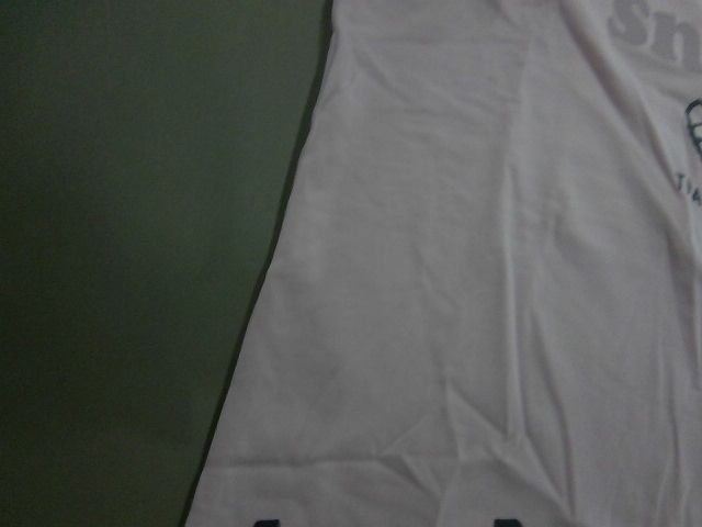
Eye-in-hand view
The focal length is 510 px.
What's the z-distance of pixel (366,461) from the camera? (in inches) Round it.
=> The depth is 9 in.
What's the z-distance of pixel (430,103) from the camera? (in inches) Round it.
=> The depth is 10 in.
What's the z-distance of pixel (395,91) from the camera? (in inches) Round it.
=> The depth is 9 in.
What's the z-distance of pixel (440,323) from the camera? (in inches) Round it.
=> The depth is 9 in.
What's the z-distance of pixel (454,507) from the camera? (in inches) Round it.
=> The depth is 9 in.
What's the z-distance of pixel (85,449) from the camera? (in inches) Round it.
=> The depth is 8 in.
